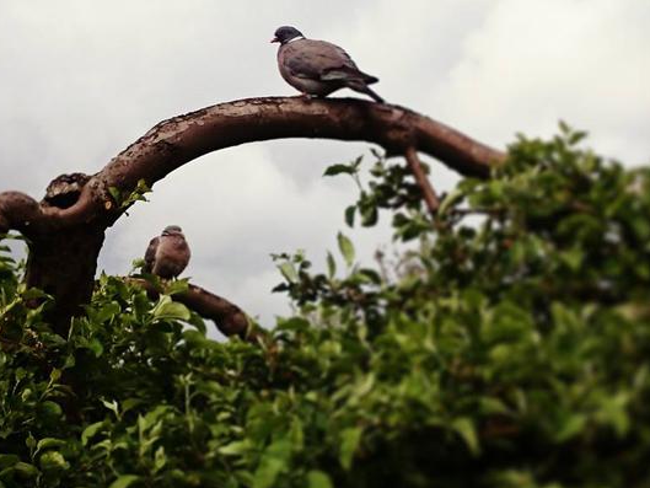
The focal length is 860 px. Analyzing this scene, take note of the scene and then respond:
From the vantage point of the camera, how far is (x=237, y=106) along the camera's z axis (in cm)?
389

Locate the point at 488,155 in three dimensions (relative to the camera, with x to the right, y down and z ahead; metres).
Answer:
(0.53, -0.29, 2.79)

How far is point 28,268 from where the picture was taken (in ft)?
14.2

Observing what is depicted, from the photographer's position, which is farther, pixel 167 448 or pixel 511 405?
pixel 167 448

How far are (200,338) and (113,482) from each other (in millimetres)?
637

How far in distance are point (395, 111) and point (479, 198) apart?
0.90 meters

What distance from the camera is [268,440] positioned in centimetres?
255

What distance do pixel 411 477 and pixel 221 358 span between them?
138 centimetres

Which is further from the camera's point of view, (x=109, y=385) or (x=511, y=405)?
(x=109, y=385)

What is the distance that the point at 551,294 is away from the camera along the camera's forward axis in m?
2.15

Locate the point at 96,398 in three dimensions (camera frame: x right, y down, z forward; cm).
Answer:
(-111, 75, 418)

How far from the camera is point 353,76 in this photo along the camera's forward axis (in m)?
3.70

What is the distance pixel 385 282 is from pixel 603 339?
2.97ft

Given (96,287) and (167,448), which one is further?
(96,287)

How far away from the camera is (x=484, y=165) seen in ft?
9.20

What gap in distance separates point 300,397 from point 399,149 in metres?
1.00

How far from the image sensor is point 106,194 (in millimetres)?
4192

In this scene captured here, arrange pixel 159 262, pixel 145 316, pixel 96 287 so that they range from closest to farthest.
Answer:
1. pixel 145 316
2. pixel 96 287
3. pixel 159 262

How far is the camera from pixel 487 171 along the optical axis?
2790mm

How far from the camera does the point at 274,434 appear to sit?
97.7 inches

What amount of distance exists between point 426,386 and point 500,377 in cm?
19

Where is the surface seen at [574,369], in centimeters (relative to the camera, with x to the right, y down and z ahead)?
(54, 27, 188)

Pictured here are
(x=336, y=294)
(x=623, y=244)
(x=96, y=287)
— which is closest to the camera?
(x=623, y=244)
